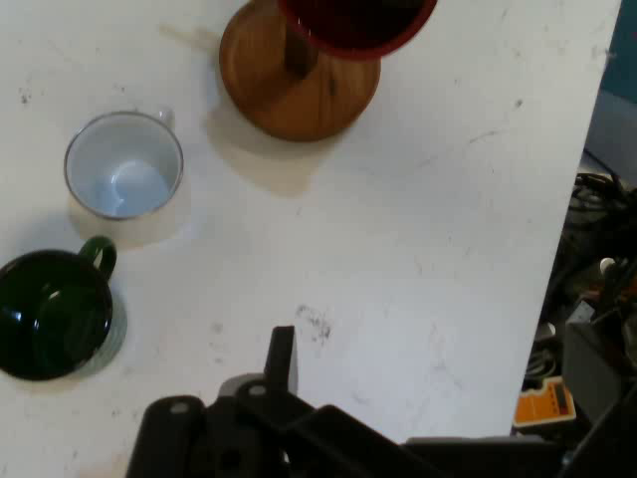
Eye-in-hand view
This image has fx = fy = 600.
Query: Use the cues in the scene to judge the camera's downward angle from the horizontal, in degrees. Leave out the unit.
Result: 74
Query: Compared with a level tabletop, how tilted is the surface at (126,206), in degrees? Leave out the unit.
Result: 4
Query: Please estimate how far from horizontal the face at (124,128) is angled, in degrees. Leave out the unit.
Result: 89
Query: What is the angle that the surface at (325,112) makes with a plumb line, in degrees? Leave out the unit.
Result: 85
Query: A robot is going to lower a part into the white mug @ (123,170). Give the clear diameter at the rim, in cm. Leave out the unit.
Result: 8
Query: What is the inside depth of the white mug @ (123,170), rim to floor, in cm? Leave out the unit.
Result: 8
